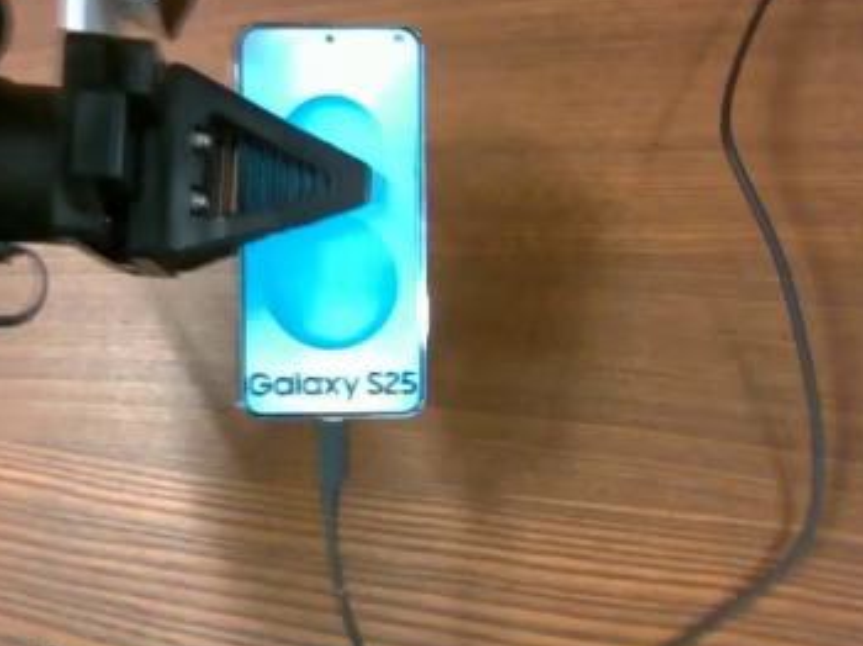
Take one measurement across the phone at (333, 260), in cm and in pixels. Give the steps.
Actual size ≈ 14.1 cm
Endpoints: (330, 27), (336, 414)
Size in the image = √((336 − 330)² + (414 − 27)²) = 387 px
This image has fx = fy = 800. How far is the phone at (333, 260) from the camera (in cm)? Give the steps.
Distance from the camera = focal length × actual size ÷ size in the image = 800 × 14.1 ÷ 387 = 29.1 cm
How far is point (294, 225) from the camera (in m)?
0.278
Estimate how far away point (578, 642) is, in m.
0.338
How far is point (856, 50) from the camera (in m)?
0.357
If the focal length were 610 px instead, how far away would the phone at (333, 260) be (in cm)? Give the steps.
Distance from the camera = focal length × actual size ÷ size in the image = 610 × 14.1 ÷ 387 = 22.2 cm
